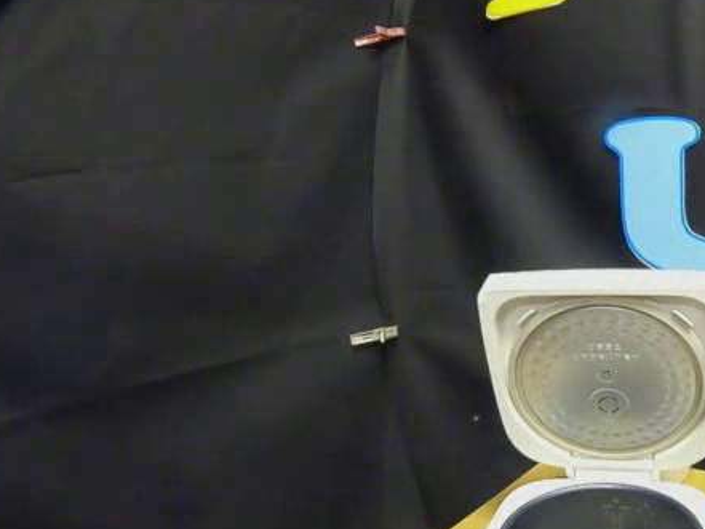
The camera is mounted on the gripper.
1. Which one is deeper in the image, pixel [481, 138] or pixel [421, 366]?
pixel [421, 366]
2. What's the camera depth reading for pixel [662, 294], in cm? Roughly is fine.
~36 centimetres
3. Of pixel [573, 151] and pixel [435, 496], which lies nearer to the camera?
pixel [573, 151]
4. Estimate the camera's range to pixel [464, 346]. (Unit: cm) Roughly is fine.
~102 centimetres
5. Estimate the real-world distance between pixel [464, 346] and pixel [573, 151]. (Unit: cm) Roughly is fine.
~49 centimetres
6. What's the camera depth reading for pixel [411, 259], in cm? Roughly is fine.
~109 centimetres
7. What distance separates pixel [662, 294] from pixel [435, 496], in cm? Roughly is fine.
~91 centimetres
